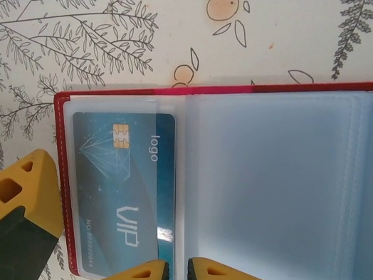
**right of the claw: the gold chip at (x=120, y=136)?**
no

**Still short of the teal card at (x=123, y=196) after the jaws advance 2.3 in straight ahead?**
no

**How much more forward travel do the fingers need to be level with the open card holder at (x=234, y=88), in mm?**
44 mm

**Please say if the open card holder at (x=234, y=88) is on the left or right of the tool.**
right

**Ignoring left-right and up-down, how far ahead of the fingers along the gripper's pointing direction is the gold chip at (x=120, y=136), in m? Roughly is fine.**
0.05 m

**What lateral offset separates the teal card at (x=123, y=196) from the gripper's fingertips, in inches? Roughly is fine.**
1 in left

